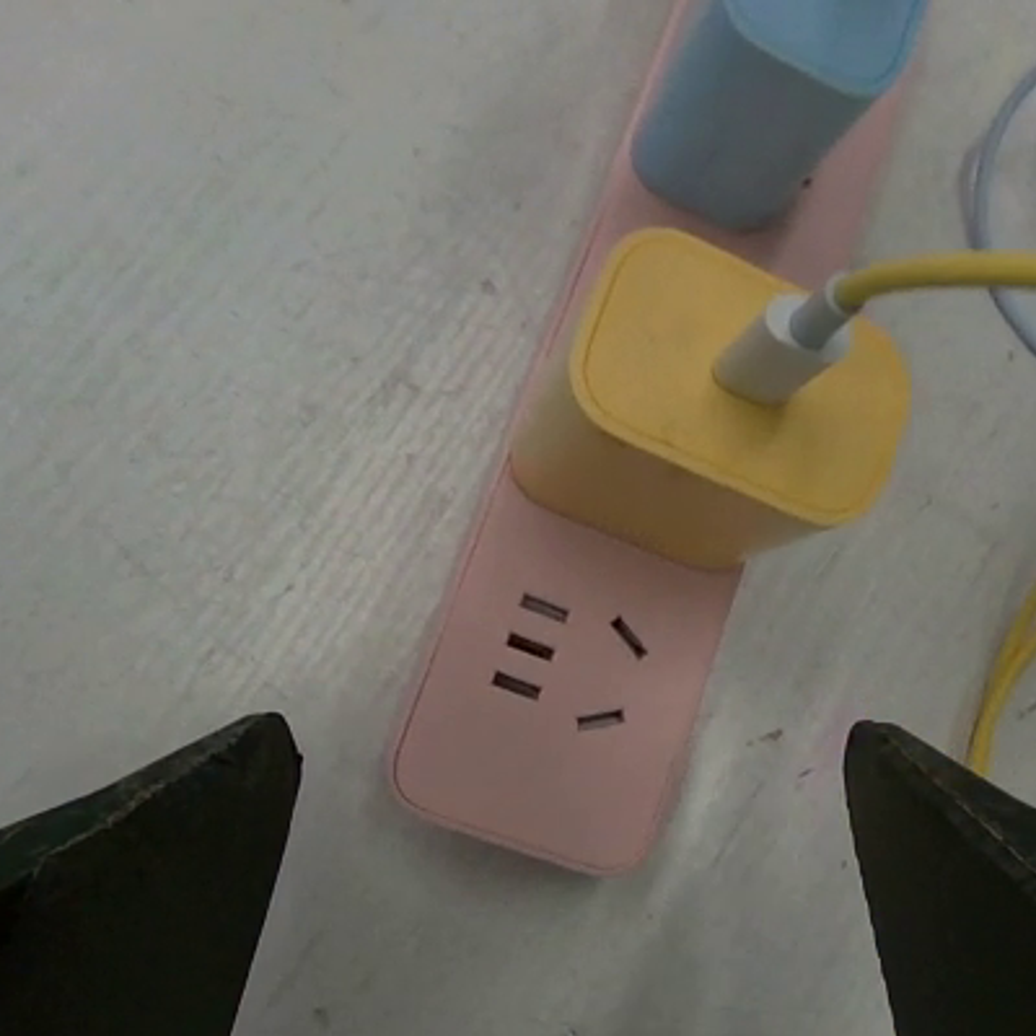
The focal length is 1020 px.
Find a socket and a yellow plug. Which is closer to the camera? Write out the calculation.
Socket: at (545, 752), depth: about 15.5 cm
Yellow plug: at (635, 446), depth: about 11.9 cm
Comparison: 11.9 < 15.5
Answer: yellow plug
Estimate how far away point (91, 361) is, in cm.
17.1
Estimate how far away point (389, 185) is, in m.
0.186
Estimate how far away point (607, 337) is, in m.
0.119
